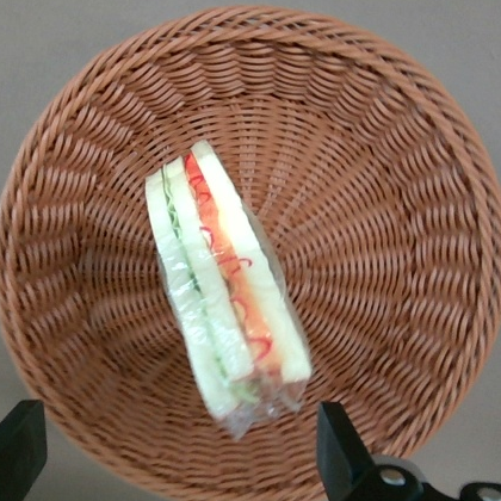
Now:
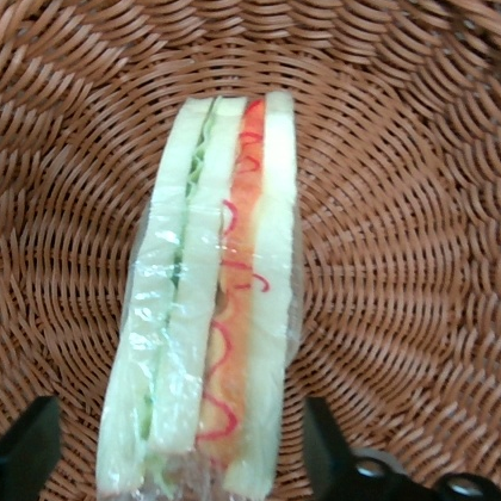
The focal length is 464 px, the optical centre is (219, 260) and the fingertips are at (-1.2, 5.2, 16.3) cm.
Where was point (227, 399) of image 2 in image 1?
[259, 334]
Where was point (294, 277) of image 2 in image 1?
[263, 248]
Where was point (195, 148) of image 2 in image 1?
[167, 206]
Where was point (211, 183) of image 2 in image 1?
[187, 221]
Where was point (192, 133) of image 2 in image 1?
[160, 198]
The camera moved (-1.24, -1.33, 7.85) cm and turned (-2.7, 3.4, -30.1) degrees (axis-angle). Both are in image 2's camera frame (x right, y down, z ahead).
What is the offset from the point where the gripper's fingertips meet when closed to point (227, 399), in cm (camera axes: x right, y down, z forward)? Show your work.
Same point in image 1: (259, 334)
Lens distortion: small
Without the rotation = (259, 334) rotated by (2.7, -3.4, 30.1) degrees = (196, 316)
Parallax in y = 316 - 399 = -83 px
Pixels from centre = 316 - 260 = 56 px
Depth = (focal length * move down - pixels from centre * move ahead) / parallax = (464 * (-1.33) - 56 * 7.85) / (-83) = (-617.12 - 439.6) / (-83) = -1056.72 / (-83) = 12.7 cm
Right of the camera = (x - centre x) * depth / focal length = (227 - 219) * 12.7 / 464 = 0.2 cm
Down from the camera = (y - centre y) * depth / focal length = (399 - 260) * 12.7 / 464 = 3.8 cm
Offset = (right, down, depth) - fingertips = (0.2, 3.8, 12.7) - (-1.2, 5.2, 16.3) = (1.4, -1.4, -3.6) cm
Between the fingers? no
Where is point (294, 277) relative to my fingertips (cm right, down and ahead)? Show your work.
Same point in image 1: (263, 248)
Lens distortion: small
Without the rotation = (263, 248) rotated by (2.7, -3.4, 30.1) degrees = (242, 244)
Parallax in x = 242 - 294 = -52 px
Pixels from centre = 242 - 219 = 23 px
Depth = (focal length * move right - pixels from centre * move ahead) / parallax = (464 * (-1.24) - 23 * 7.85) / (-52) = (-575.36 - 180.55) / (-52) = -755.91 / (-52) = 14.5 cm
Right of the camera = (x - centre x) * depth / focal length = (294 - 219) * 14.5 / 464 = 2.3 cm
Down from the camera = (y - centre y) * depth / focal length = (277 - 260) * 14.5 / 464 = 0.5 cm
Offset = (right, down, depth) - fingertips = (2.3, 0.5, 14.5) - (-1.2, 5.2, 16.3) = (3.5, -4.7, -1.8) cm
Between the fingers? no
